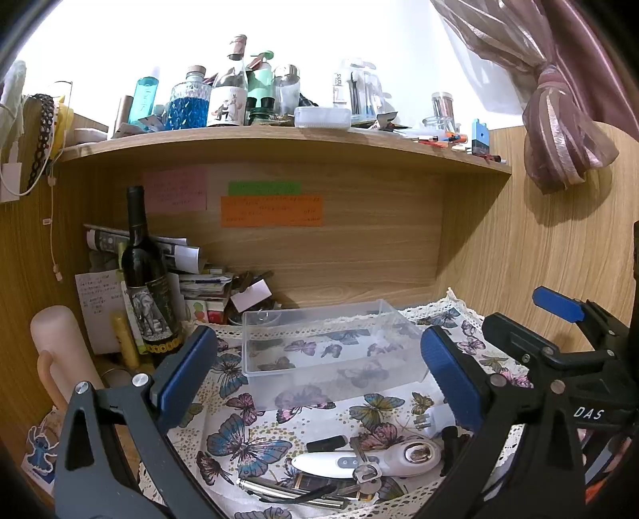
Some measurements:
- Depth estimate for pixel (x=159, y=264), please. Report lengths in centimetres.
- Roughly 29.2 centimetres
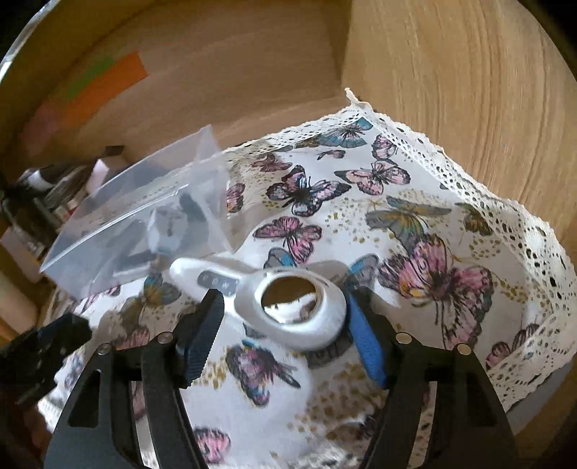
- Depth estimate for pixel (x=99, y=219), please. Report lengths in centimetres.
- Roughly 29.4 centimetres
